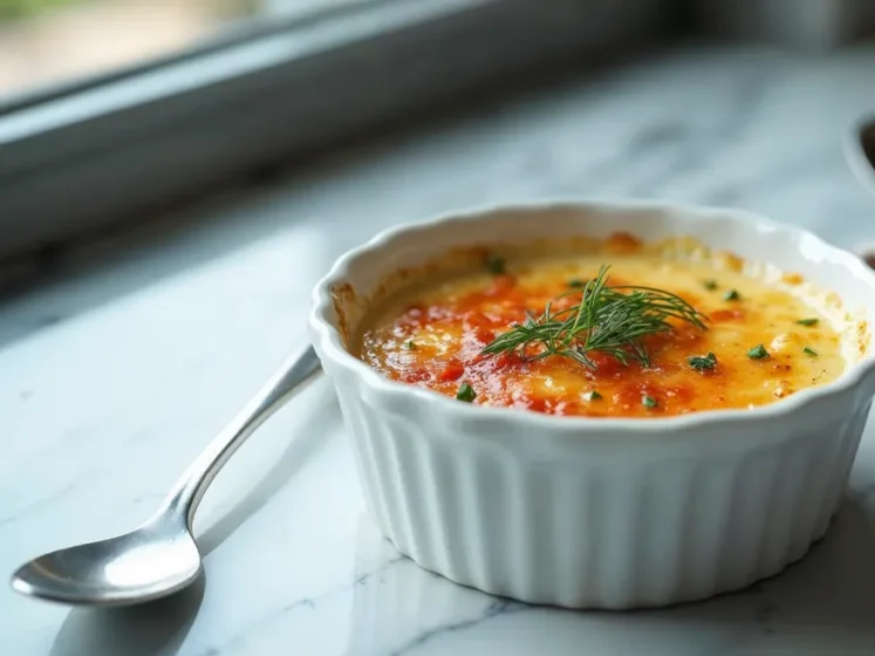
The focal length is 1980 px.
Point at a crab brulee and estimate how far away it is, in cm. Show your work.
Location: (606, 332)
Edge pixels: (361, 328), (836, 332)
Apparent span = √((836 − 361)² + (332 − 328)²) = 475 px
Real span ≈ 9.5 cm
Depth = focal length × real span / apparent span = 1980 × 9.5 / 475 = 39.6 cm
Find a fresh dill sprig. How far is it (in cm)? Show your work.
Location: (597, 323)
Edge pixels: (485, 347), (705, 315)
Apparent span = √((705 − 485)² + (347 − 315)²) = 222 px
Real span ≈ 4.4 cm
Depth = focal length × real span / apparent span = 1980 × 4.4 / 222 = 39.2 cm
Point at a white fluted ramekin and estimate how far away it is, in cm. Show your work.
Location: (602, 467)
Edge pixels: (353, 434), (856, 438)
Apparent span = √((856 − 353)² + (438 − 434)²) = 503 px
Real span ≈ 9.1 cm
Depth = focal length × real span / apparent span = 1980 × 9.1 / 503 = 35.8 cm
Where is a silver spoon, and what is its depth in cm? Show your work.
Location: (163, 531)
Edge pixels: (67, 602), (319, 368)
Apparent span = √((319 − 67)² + (602 − 368)²) = 344 px
Real span ≈ 6.2 cm
Depth = focal length × real span / apparent span = 1980 × 6.2 / 344 = 35.7 cm
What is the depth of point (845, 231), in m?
0.52
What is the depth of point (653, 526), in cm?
35.2
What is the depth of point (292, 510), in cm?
38.8
